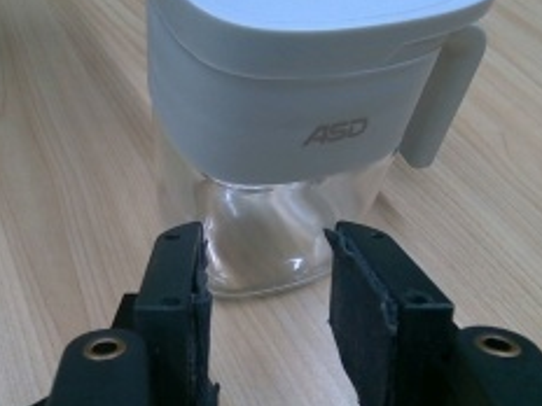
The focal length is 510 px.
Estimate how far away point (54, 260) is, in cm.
19.9
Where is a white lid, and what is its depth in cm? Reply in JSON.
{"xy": [290, 12], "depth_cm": 10.8}
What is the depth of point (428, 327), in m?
0.073
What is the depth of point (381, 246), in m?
0.091
